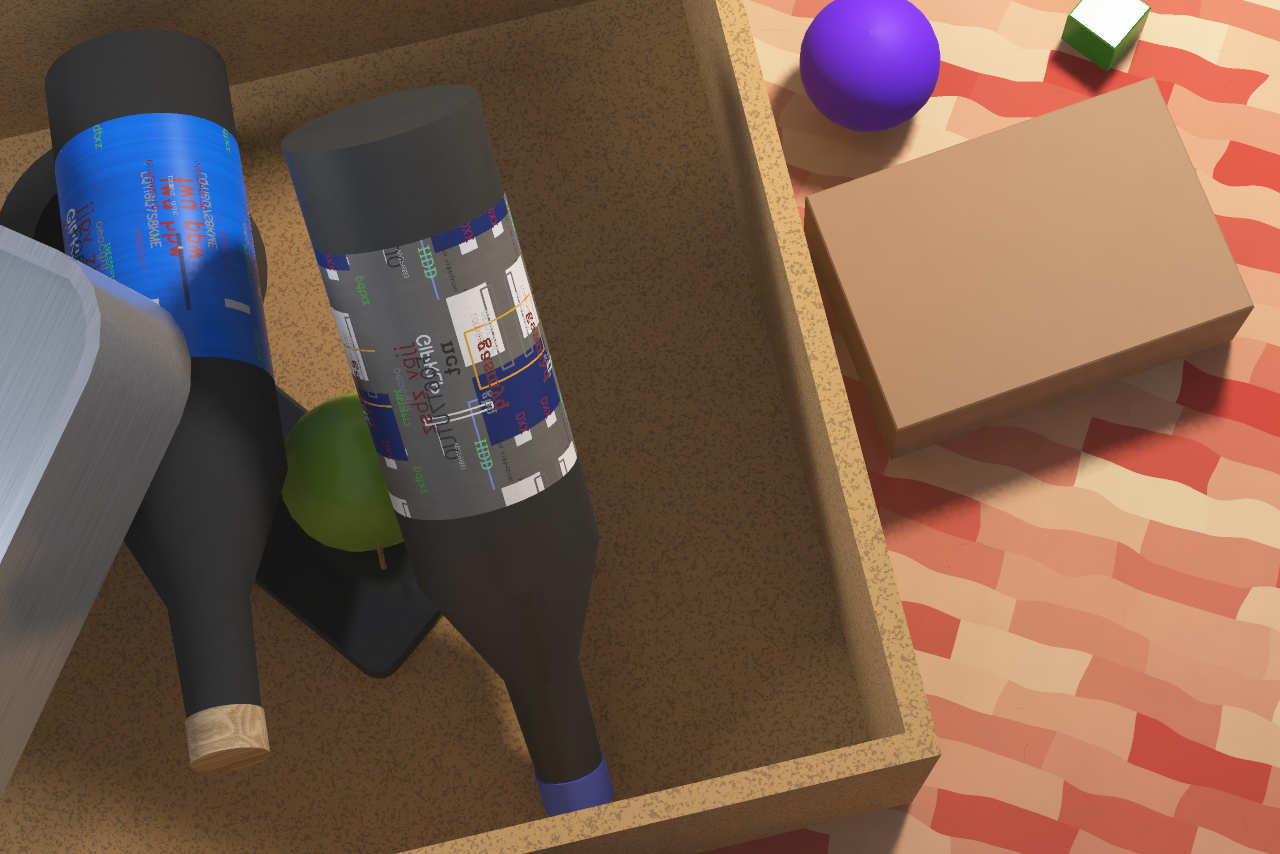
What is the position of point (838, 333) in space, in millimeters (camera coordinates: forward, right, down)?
(1064, 88, -42)

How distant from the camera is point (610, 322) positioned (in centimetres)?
106.7

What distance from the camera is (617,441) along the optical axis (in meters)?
1.053

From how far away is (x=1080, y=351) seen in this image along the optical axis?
1004 mm

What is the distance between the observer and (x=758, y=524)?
104.1 cm

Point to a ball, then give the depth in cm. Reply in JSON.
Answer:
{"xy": [869, 63], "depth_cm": 103.2}

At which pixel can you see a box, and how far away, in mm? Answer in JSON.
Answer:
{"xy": [1024, 267], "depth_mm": 1015}

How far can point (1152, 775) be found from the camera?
1008 mm

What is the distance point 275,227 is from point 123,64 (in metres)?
0.133

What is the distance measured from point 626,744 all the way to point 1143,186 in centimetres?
32.5

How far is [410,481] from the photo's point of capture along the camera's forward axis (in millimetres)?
917

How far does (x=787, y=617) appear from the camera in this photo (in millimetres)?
1030

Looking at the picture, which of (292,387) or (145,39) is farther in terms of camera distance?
(292,387)

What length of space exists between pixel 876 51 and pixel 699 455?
0.627 feet

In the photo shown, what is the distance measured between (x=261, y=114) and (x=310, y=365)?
0.405 feet

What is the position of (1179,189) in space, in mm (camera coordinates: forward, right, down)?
(1020, 230, -101)

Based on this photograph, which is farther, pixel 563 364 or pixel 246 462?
pixel 563 364

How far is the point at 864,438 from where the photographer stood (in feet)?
3.449

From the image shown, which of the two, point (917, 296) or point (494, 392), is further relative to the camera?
point (917, 296)
